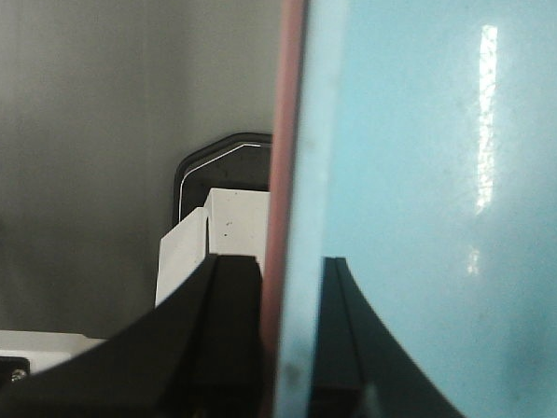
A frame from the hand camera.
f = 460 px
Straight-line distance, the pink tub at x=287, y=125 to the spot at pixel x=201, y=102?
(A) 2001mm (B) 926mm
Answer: (B) 926mm
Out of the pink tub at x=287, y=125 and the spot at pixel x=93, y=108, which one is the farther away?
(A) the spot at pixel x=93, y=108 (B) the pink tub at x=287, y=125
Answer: (A) the spot at pixel x=93, y=108
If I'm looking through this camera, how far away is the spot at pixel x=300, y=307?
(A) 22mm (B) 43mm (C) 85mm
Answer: (C) 85mm
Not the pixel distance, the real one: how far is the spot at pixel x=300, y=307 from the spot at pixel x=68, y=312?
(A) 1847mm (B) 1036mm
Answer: (B) 1036mm
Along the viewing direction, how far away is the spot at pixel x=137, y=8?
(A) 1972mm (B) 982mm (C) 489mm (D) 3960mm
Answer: (B) 982mm
